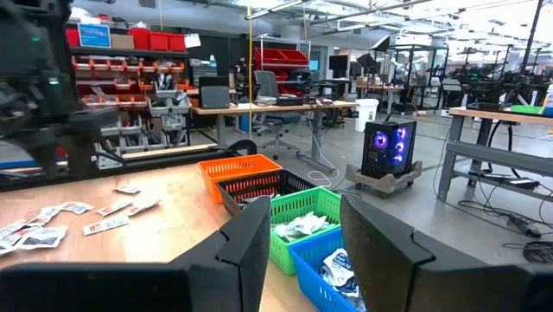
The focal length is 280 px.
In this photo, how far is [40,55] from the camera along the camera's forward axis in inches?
12.21

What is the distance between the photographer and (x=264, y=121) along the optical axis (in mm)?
3520

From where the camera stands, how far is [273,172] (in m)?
0.561

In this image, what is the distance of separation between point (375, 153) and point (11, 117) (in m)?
2.466

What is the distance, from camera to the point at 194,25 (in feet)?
15.090

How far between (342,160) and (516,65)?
3.764 meters

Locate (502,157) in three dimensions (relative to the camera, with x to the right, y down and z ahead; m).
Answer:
(1.768, 0.003, 2.180)

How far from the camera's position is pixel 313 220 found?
1.374 ft

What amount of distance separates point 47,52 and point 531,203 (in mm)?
3246

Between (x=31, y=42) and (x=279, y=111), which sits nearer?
(x=31, y=42)

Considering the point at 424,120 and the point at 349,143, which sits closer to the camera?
the point at 349,143

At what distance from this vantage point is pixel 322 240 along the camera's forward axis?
13.29 inches

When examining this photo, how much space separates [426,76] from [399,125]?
3.279 m

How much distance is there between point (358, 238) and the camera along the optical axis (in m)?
0.087

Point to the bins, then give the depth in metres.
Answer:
[297,227], 0.398 metres

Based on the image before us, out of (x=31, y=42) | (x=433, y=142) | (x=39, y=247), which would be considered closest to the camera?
(x=31, y=42)

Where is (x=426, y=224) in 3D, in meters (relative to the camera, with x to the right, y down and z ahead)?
(1.098, 0.494, 2.054)

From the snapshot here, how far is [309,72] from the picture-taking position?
467.1cm
